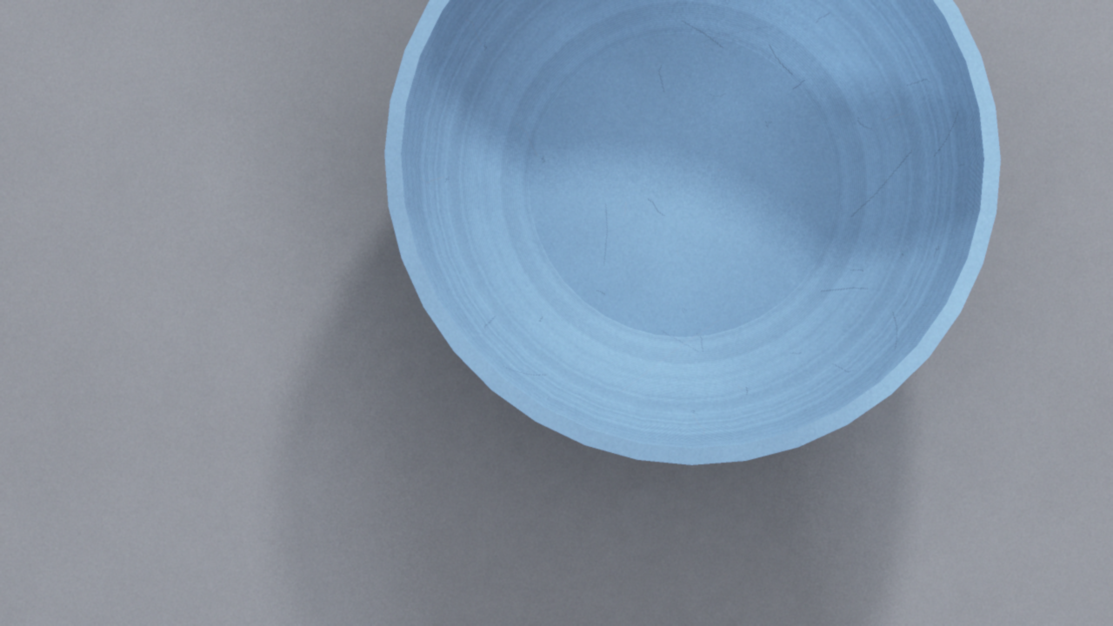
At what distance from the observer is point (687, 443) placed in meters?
0.44

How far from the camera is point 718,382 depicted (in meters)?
0.46

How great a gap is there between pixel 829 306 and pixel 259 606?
125 mm

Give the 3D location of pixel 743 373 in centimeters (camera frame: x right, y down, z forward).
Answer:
(3.6, 1.2, 46.1)

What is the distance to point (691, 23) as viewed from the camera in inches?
18.64

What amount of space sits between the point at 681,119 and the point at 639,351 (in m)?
0.05

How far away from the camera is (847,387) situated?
0.45 m

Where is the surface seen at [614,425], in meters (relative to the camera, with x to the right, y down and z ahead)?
(0.011, 0.021, 0.444)

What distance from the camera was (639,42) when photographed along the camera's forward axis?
474mm

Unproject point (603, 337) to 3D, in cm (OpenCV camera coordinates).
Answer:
(0.9, 0.5, 46.5)

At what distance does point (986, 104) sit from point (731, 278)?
0.06 m

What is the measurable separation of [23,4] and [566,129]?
0.11m

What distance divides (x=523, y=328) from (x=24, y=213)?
0.338 ft

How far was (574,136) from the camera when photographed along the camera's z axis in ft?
1.55

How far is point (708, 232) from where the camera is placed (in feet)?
1.54

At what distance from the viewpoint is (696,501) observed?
469mm

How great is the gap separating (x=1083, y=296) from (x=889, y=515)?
58 millimetres

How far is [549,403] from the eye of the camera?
44.2 cm
